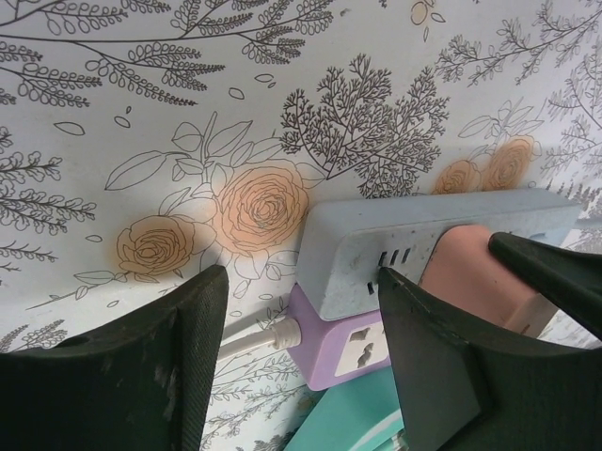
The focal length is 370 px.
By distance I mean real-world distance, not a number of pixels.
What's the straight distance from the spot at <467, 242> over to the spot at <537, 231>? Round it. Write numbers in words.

eight centimetres

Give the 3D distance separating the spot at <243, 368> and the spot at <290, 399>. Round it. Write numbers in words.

six centimetres

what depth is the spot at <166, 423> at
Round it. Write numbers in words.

eight centimetres

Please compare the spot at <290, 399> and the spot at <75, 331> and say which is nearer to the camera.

the spot at <75, 331>

